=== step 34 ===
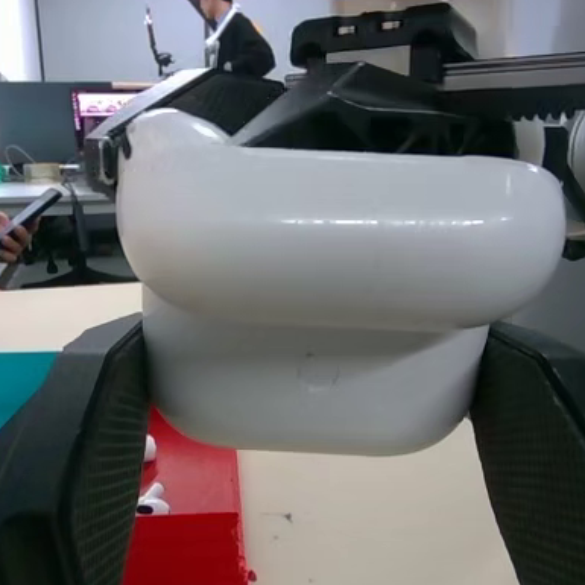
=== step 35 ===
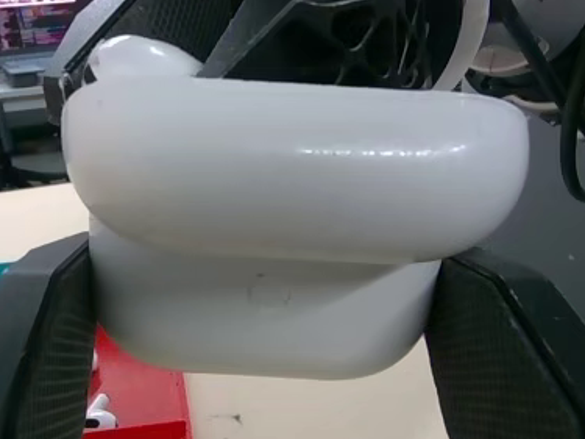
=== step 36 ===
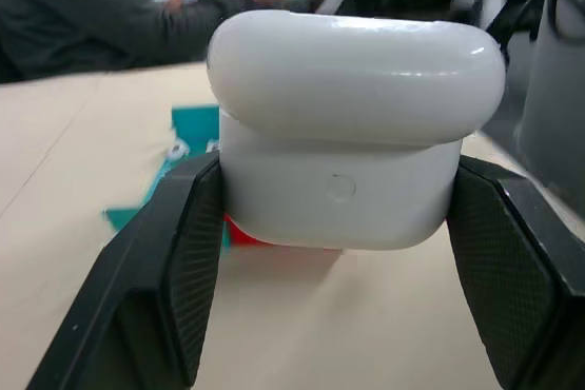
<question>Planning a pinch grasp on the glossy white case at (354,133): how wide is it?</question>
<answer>0.048 meters.</answer>
